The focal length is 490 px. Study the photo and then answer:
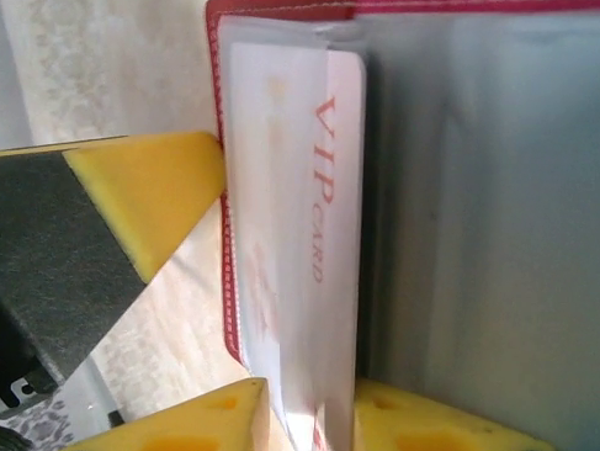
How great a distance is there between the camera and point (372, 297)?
99 mm

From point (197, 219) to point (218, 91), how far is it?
3.6 cm

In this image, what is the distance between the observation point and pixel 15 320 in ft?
0.37

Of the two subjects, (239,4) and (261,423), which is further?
(239,4)

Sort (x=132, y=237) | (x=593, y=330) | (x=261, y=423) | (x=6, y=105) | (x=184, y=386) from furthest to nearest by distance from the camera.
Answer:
(x=6, y=105)
(x=184, y=386)
(x=132, y=237)
(x=261, y=423)
(x=593, y=330)

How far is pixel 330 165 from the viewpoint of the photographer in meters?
0.07

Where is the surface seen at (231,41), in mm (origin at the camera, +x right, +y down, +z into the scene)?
(-15, -39, 101)

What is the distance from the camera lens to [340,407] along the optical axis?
84 millimetres

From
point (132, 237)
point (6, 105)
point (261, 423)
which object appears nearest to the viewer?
point (261, 423)

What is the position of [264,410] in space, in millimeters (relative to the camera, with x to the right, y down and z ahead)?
(-7, 34, 90)

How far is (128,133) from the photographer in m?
0.21

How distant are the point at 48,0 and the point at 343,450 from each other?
0.31 metres

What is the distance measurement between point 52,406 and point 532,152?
759 millimetres

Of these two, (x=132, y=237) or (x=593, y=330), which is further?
(x=132, y=237)

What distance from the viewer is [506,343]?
2.91 inches

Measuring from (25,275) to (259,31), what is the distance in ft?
0.25

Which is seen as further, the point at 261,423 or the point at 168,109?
the point at 168,109

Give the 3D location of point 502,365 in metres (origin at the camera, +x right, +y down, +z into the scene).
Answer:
(0.032, 0.022, 0.076)

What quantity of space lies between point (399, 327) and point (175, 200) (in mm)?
62

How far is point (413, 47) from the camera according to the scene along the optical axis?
2.94 inches

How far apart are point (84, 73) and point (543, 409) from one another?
26.1 centimetres

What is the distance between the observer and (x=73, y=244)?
110 millimetres

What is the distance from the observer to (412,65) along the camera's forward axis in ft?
0.25
